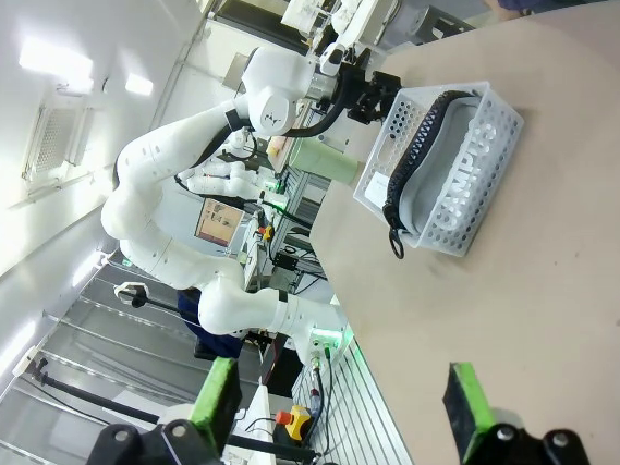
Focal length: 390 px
Question: Give me the direct distance from pixel (110, 346) to pixel (33, 442). (in feet)
Answer: 4.3 feet

Question: Compare pixel (33, 442) with pixel (507, 270): which one is closer to the camera?
Answer: pixel (507, 270)

Question: I'm wondering how far pixel (124, 340) is from pixel (77, 260). (in feet)
Answer: 3.2 feet

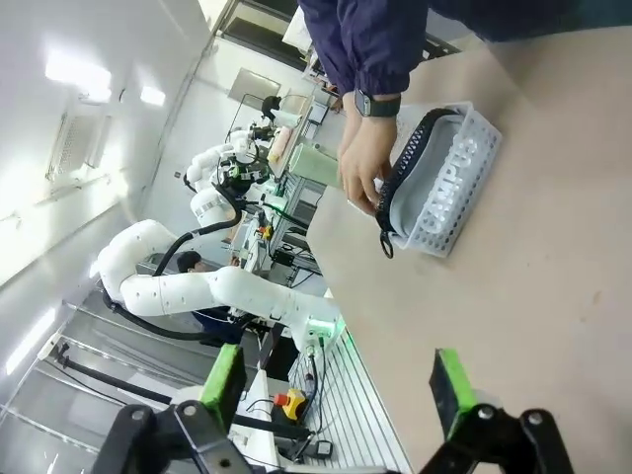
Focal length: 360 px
Question: Give me the direct distance from pixel (581, 366) to pixel (210, 59). (in feet)
Answer: 18.6 feet

Question: Compare pixel (75, 413) with pixel (112, 224): which one is closer to the camera?
Answer: pixel (75, 413)

Question: I'm wondering how far pixel (23, 386) is from pixel (112, 224). (in feet)
Answer: 7.4 feet

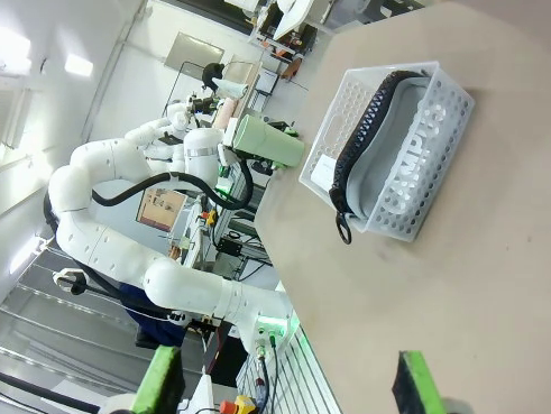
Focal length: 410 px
Question: Give me the direct distance from pixel (242, 53) to pixel (26, 290). (in feet)
Answer: 13.2 feet

Question: Compare pixel (103, 331) with pixel (452, 40): which one is closer to the camera?
Answer: pixel (452, 40)

Question: I'm wondering how far pixel (452, 40) is from pixel (7, 270). (in feet)
Answer: 13.5 feet

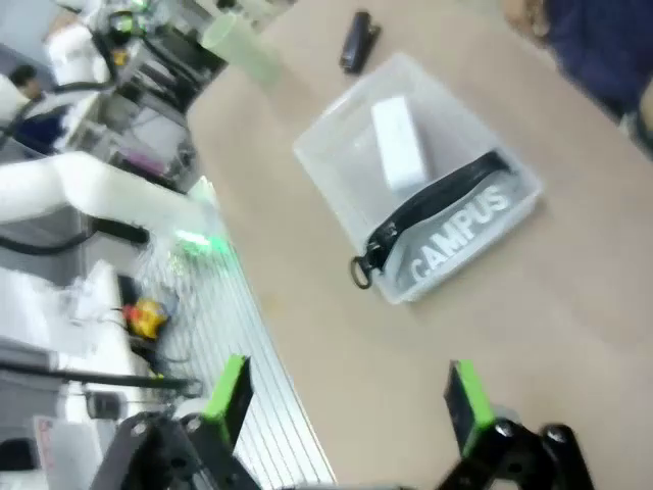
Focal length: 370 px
Question: Give me the direct distance from pixel (538, 102) to pixel (491, 427). (in feet)
Answer: 1.6 feet

Question: Compare pixel (450, 285) with pixel (491, 427): which one is closer to the camera?
Answer: pixel (491, 427)

Question: I'm wondering how far pixel (405, 371) is from pixel (450, 285). (in feet)
Answer: 0.4 feet

